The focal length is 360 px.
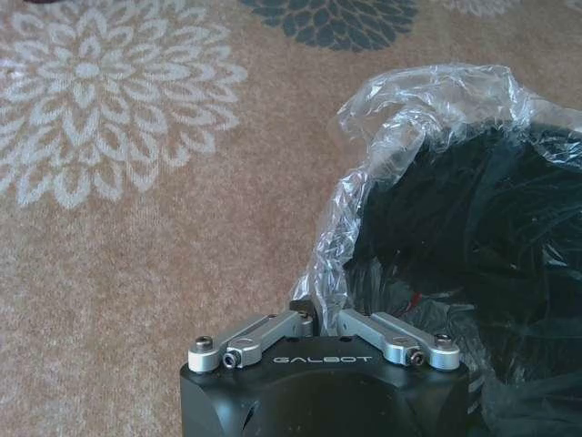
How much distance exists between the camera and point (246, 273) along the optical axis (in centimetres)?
42.8

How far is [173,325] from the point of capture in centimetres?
38.7

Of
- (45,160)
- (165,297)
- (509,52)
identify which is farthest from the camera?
(509,52)

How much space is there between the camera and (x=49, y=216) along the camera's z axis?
0.414m

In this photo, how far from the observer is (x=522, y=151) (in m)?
0.199

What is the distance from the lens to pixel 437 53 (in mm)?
666

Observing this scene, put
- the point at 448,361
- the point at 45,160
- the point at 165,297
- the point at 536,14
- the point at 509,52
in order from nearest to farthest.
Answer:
the point at 448,361
the point at 165,297
the point at 45,160
the point at 509,52
the point at 536,14

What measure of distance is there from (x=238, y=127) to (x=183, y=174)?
0.110 m

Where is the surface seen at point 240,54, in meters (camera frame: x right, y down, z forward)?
(-0.085, -0.274, 0.579)

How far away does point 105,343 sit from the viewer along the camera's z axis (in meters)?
0.368

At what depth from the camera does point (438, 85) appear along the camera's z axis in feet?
0.618

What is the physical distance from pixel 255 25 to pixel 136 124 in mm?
284

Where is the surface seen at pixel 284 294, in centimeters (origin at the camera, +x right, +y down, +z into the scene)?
(-1.0, 8.5, 42.6)

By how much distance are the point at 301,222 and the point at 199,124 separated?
0.204m

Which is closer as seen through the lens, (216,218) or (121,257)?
(121,257)

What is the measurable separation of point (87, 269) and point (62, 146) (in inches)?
6.83

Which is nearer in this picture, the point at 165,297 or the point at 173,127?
the point at 165,297

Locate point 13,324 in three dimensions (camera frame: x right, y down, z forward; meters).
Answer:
(-0.285, 0.103, 0.361)

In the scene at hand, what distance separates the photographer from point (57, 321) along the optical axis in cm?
36.9

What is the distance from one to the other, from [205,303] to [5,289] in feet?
0.683

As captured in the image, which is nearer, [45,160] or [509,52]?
[45,160]

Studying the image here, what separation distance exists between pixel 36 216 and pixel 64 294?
103 mm

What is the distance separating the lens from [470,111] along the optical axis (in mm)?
183
